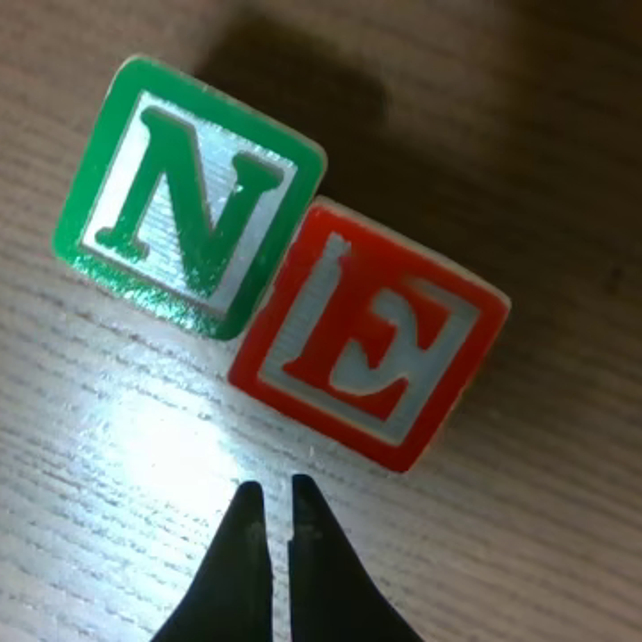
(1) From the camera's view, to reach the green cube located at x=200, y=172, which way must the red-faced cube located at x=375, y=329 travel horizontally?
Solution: Left
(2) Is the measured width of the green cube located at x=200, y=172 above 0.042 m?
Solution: No
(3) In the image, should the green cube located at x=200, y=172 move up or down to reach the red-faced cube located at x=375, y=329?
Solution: Down
